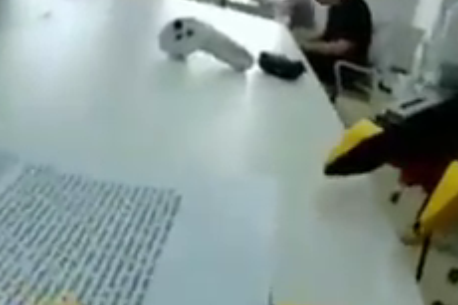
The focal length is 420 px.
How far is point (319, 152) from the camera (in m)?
0.347
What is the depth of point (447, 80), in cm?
26.0
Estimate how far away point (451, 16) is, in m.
0.237
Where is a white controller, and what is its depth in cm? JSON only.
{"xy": [182, 36], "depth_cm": 55.4}
